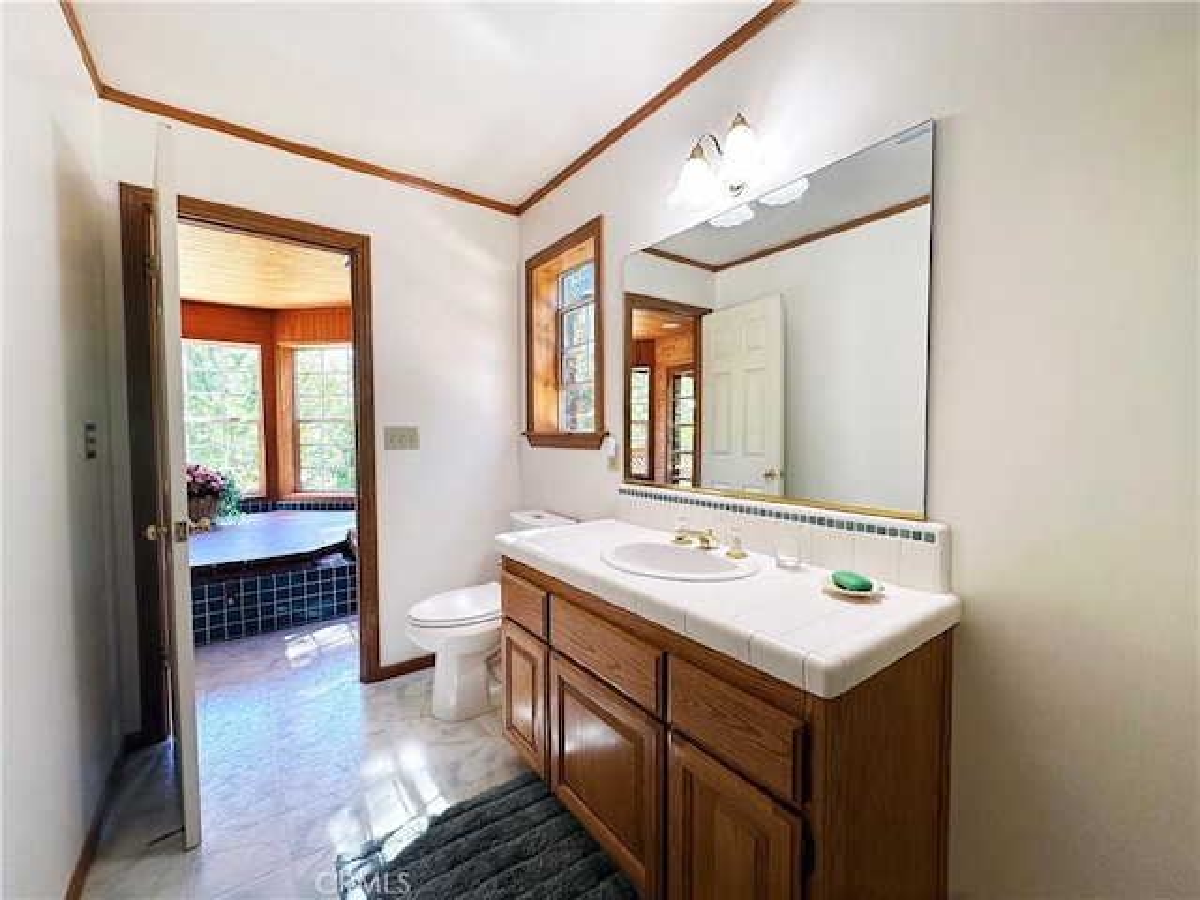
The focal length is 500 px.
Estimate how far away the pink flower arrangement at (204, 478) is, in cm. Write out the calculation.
Endpoints: (186, 482), (224, 482)
True size: about 30.3 cm
Apparent size = 224 - 186 = 38 px
Distance from the camera = focal length * true size / apparent size = 500 * 30.3 / 38 = 398.7 cm
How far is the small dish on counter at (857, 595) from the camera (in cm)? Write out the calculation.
Endpoints: (822, 586), (884, 594)
True size: about 13.9 cm
Apparent size = sqrt((884 - 822)^2 + (594 - 586)^2) = 63 px
Distance from the camera = focal length * true size / apparent size = 500 * 13.9 / 63 = 110.3 cm
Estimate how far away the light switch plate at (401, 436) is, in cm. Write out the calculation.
Endpoints: (383, 438), (420, 438)
True size: about 17.7 cm
Apparent size = 420 - 383 = 37 px
Distance from the camera = focal length * true size / apparent size = 500 * 17.7 / 37 = 239.2 cm
